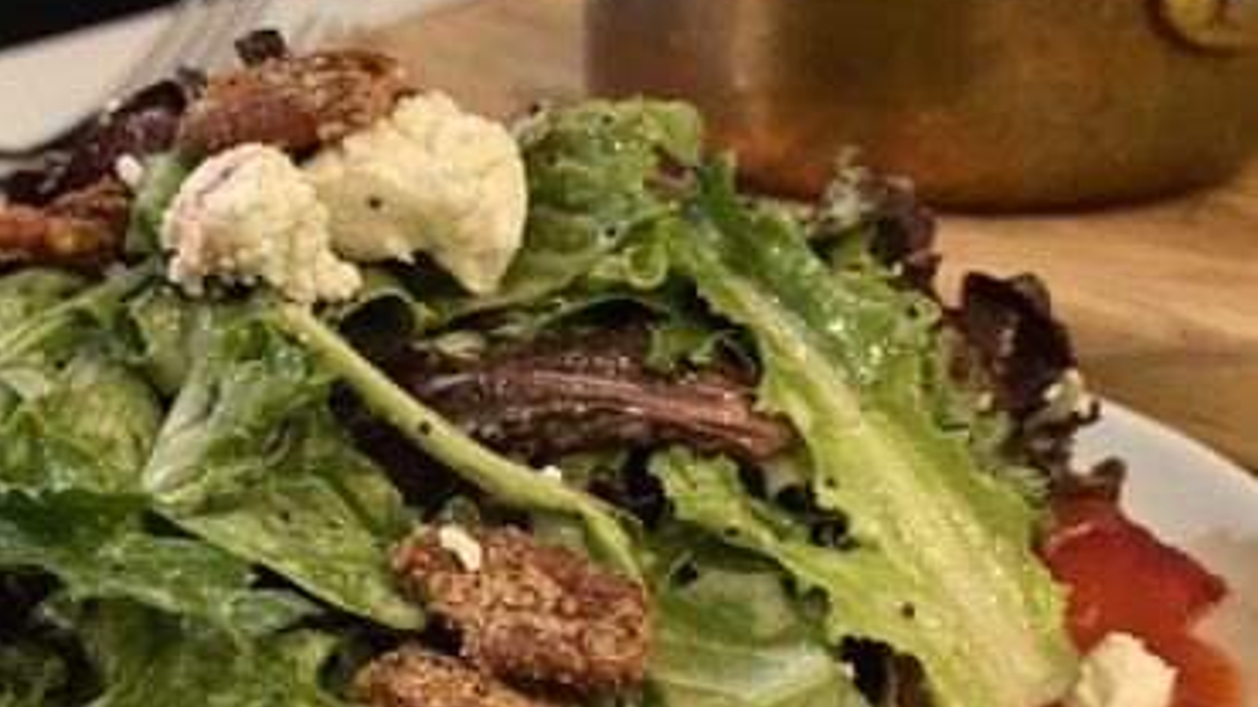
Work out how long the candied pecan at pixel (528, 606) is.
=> 2.7 centimeters.
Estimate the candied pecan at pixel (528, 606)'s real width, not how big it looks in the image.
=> 1.4 centimeters.
